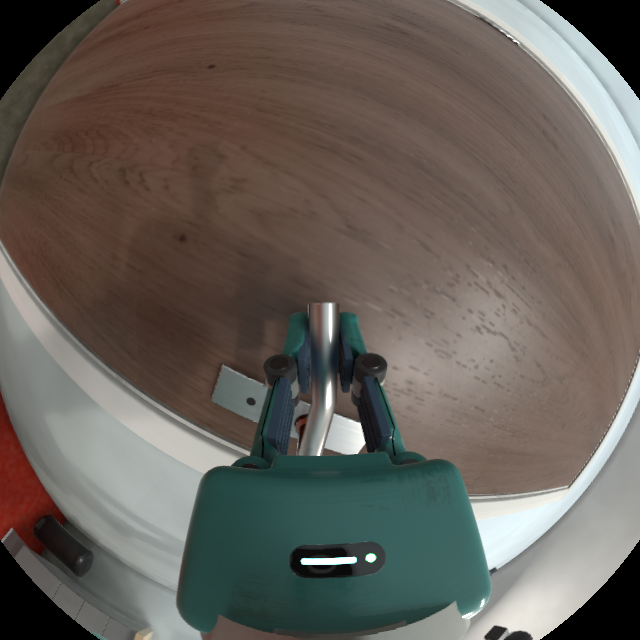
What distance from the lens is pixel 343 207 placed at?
0.163 meters

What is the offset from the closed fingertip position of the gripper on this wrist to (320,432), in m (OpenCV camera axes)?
(-0.002, 0.053, -0.009)

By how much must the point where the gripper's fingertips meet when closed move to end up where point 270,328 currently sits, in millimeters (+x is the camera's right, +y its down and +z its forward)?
(-41, -6, 45)

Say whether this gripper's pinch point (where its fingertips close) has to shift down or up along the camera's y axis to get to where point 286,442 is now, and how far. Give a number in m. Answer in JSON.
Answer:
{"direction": "down", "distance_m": 0.036}

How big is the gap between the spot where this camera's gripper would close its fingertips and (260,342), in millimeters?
69

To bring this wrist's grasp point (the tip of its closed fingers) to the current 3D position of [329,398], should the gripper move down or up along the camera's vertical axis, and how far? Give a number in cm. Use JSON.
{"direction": "down", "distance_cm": 3.0}

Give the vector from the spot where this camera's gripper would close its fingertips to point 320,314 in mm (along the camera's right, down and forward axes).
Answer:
(-2, -16, -18)

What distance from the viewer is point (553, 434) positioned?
0.228 metres

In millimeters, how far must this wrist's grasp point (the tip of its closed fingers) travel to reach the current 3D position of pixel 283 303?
57

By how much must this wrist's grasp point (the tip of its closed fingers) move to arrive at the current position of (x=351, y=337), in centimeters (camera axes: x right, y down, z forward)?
(1.4, -0.4, -1.8)

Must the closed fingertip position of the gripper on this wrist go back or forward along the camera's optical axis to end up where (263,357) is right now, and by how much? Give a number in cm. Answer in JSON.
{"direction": "forward", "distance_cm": 5.0}

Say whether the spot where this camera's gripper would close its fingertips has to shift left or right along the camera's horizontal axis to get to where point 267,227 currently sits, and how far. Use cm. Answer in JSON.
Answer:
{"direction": "left", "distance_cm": 4.2}

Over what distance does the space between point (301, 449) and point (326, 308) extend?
92mm

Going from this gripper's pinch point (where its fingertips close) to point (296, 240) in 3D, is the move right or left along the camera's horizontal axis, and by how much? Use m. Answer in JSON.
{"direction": "left", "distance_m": 0.020}

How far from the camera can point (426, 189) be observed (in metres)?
0.159

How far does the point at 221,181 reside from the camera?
15.5cm

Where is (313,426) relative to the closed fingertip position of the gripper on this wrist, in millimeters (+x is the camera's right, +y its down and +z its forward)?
(-6, 49, -9)

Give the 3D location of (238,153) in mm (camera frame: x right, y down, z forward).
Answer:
(-67, -137, 151)
